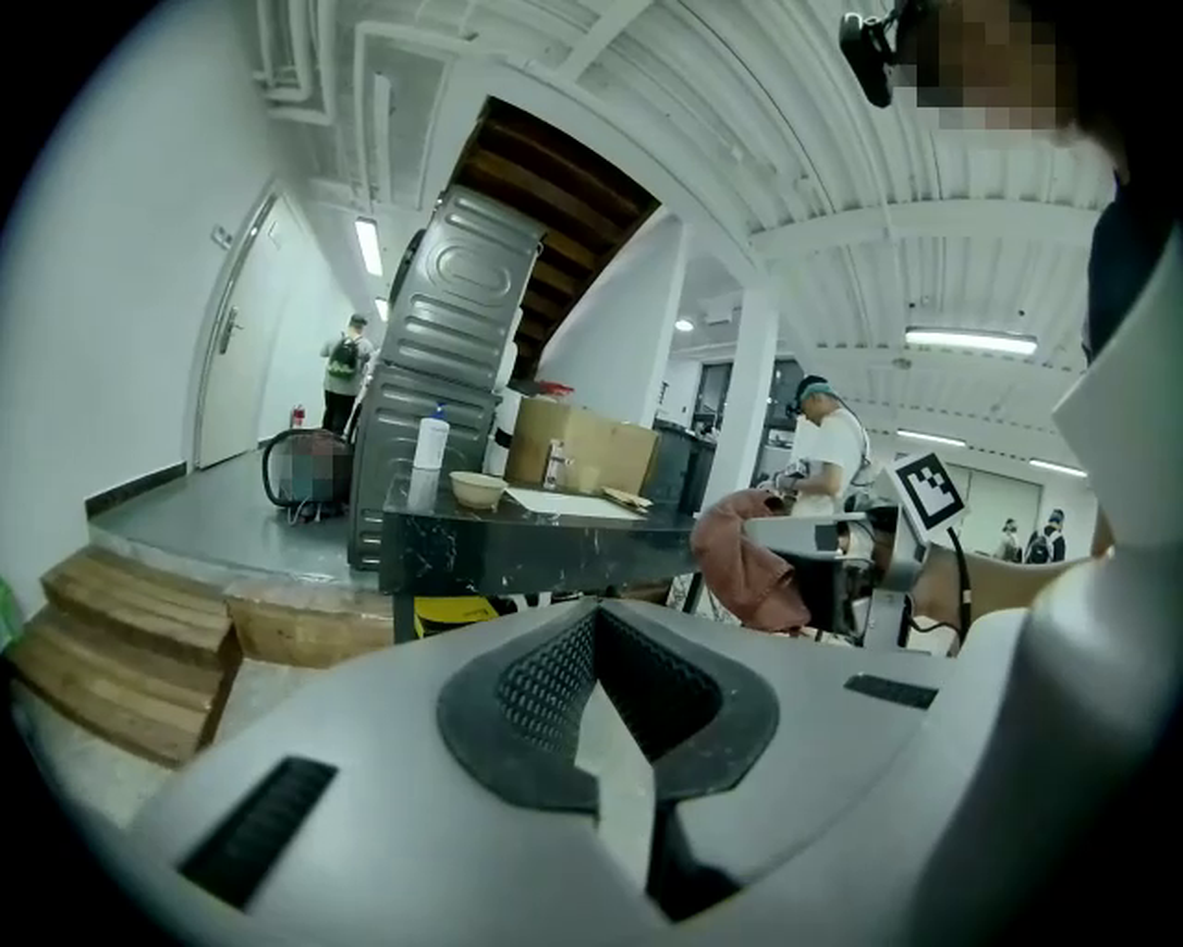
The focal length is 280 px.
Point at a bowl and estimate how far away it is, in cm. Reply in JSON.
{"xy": [479, 487], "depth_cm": 50.6}
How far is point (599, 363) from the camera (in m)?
2.02
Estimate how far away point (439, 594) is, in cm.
43.6
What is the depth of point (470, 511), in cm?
49.4
